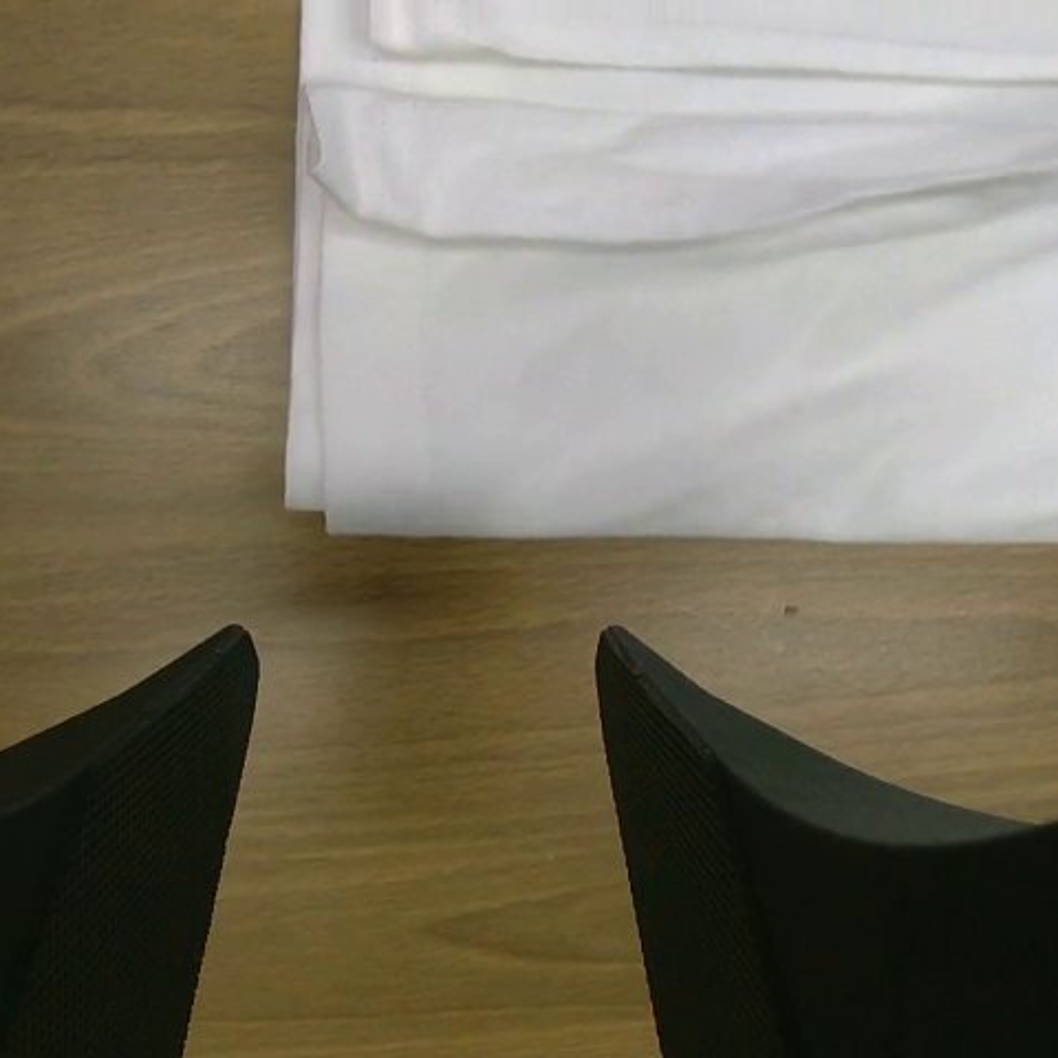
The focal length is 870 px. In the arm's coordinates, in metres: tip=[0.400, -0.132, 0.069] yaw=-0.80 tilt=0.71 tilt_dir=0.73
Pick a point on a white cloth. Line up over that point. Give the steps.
White cloth: at (909, 347)
Going straight down, the gripper lands at: (422, 582)
Error right in the image: about 0.107 m
Error up in the image: about 0.053 m
Image right, in the arm's axes = (cos(yaw), sin(yaw)) = (cos(-0.80), sin(-0.80)) = (0.697, -0.717)
Image up, in the arm's axes = (-sin(yaw), cos(yaw)) = (0.717, 0.697)
Move = error right * image right + error up * image up = 0.107 * (0.697, -0.717) + 0.053 * (0.717, 0.697) = (0.113, -0.040) m
Goal = tip + move = (0.400, -0.132) + (0.113, -0.040) = (0.513, -0.172) m
Length of the move = sqrt(0.113^2 + (-0.040)^2) = 0.120 m
Lined up before moving (within 0.02 m)? 0.120 >= 0.02, so no
